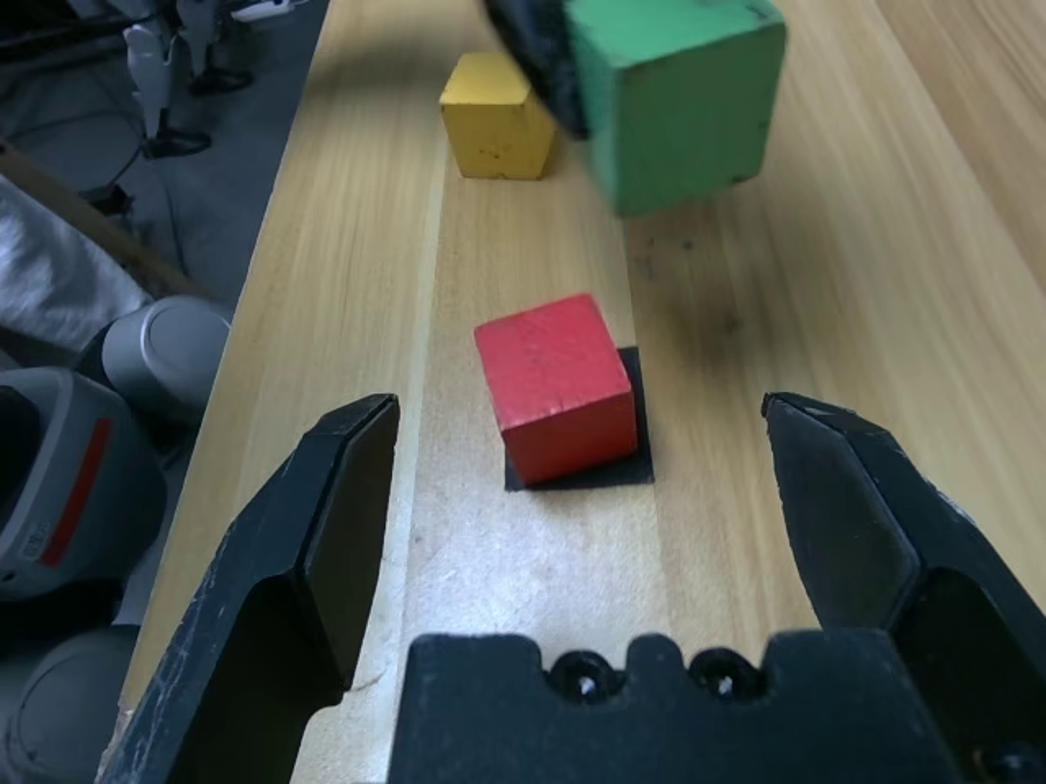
Input: Is the breadth of the red block near 554,383 smaller than 9 centimeters?
Output: Yes
Input: How far away does the red block near 554,383 sit from the point where this was shot? Roughly is fine.
Output: 19 centimeters
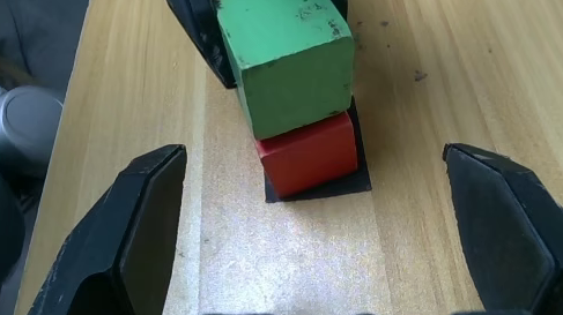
Input: How far away does the pale green block near 286,62 sit from the point where this was shot? Roughly is fine.
Output: 15 centimeters
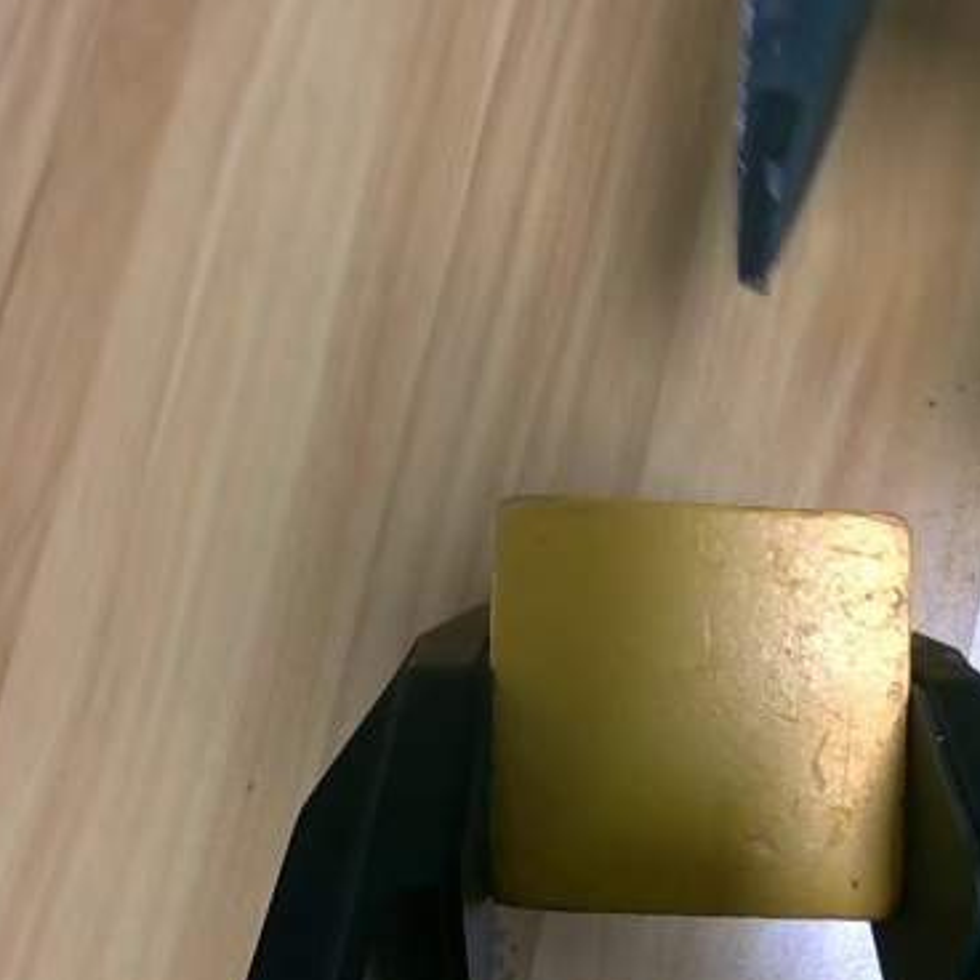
Input: How far away does the yellow block near 696,709 sit from the point where this was shot? Roughly is fine.
Output: 10 centimeters
